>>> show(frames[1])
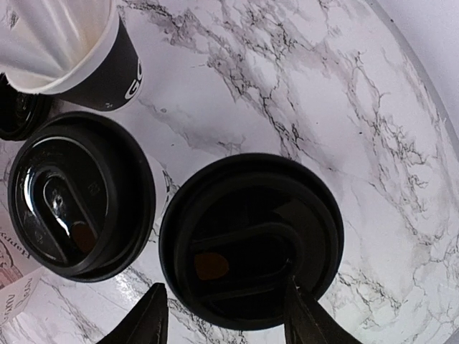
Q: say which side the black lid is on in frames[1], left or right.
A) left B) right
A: A) left
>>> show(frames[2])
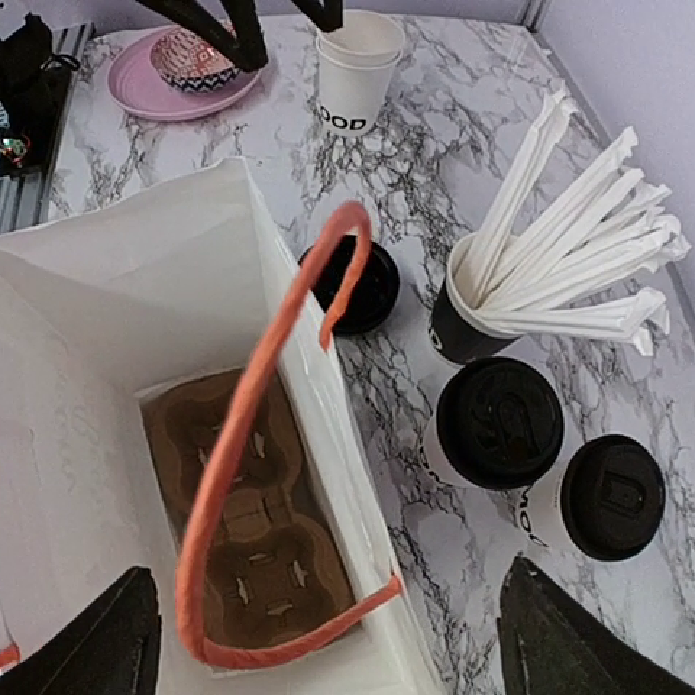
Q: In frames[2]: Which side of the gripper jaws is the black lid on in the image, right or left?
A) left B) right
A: B) right
